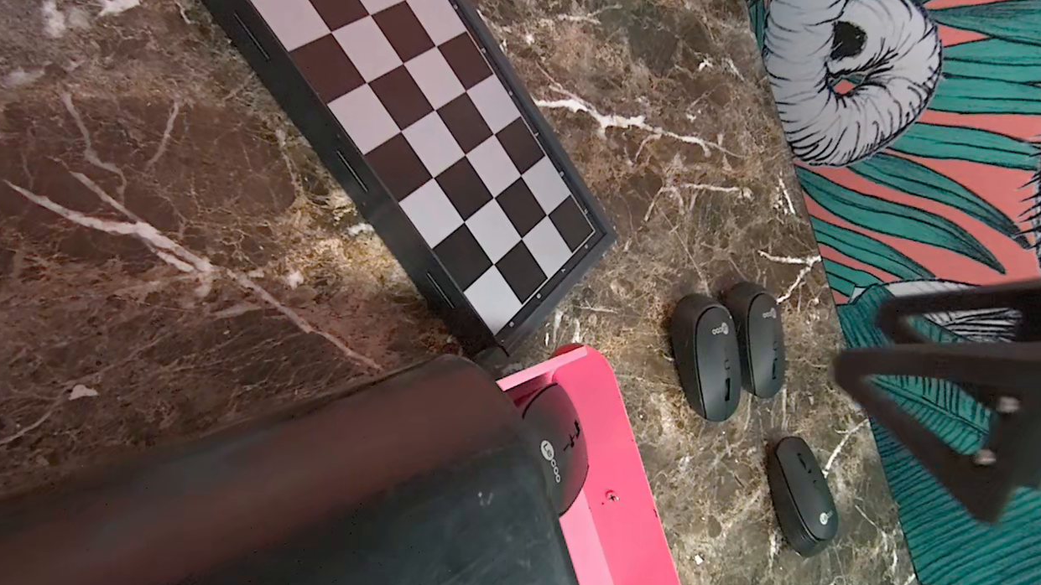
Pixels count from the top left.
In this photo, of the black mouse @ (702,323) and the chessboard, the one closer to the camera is the chessboard.
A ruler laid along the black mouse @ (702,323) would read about 0.095 m.
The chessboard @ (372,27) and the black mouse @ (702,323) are 0.288 m apart.
